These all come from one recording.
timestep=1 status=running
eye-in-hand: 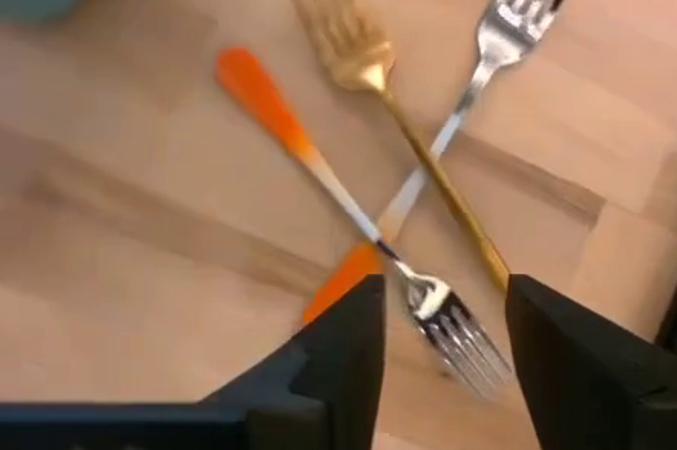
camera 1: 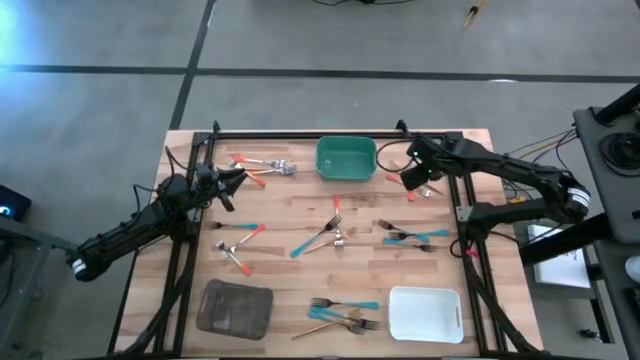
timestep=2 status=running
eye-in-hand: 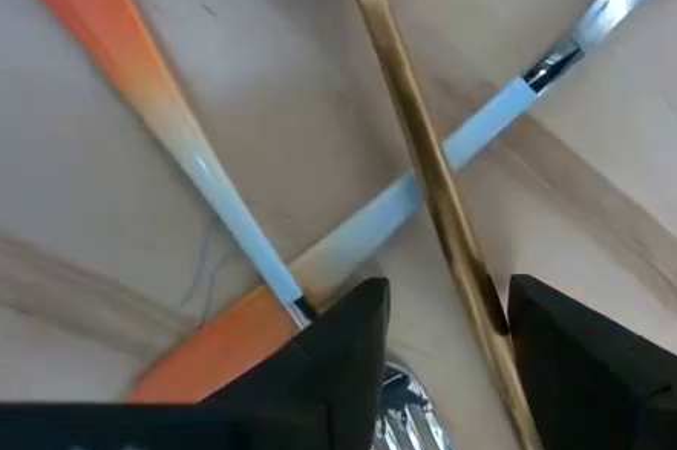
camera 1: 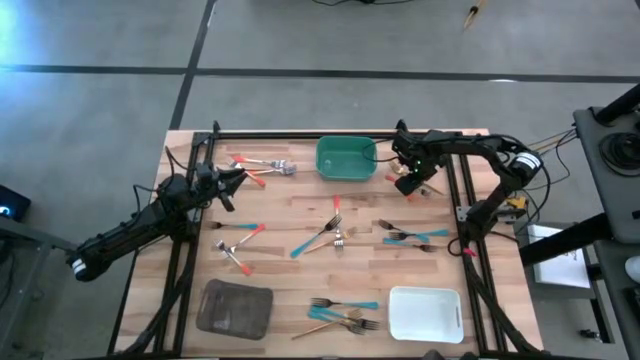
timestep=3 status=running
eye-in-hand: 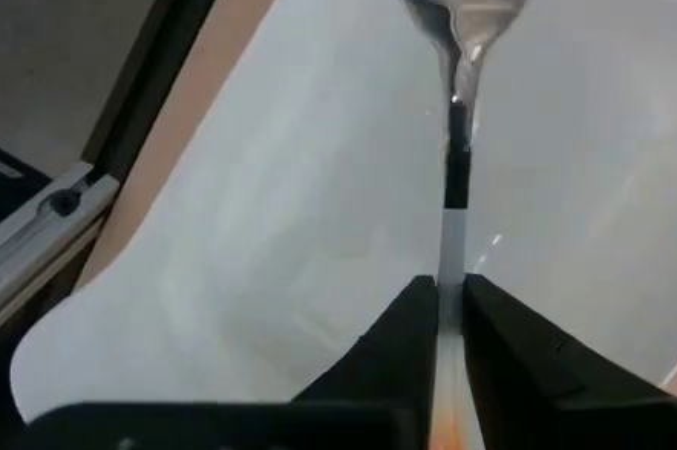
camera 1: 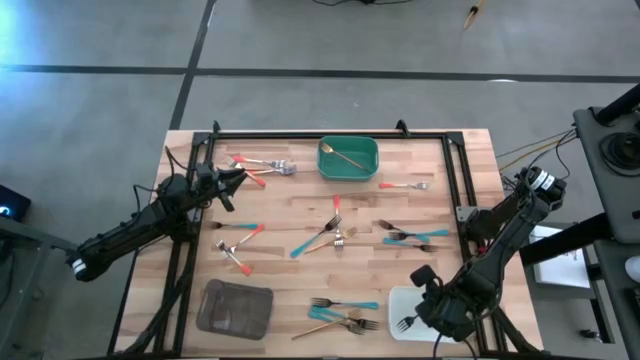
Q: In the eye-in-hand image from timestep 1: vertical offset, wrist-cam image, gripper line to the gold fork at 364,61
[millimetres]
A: You need 42 mm up.
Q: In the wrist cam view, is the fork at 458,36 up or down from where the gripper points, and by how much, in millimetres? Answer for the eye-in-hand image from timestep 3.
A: Jog 54 mm up.
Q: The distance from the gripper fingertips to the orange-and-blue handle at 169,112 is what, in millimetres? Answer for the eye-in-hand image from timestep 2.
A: 67 mm.
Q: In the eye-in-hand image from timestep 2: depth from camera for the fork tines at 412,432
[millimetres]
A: Somewhere near 124 mm.
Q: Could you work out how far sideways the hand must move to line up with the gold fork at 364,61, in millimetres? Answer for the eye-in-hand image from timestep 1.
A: Estimate: 30 mm left.
